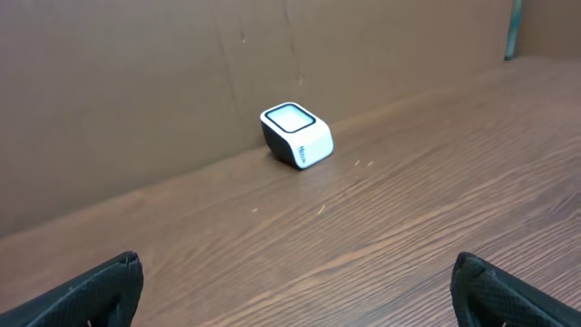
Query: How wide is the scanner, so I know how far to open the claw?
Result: 11.0 cm
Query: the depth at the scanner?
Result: 51.4 cm
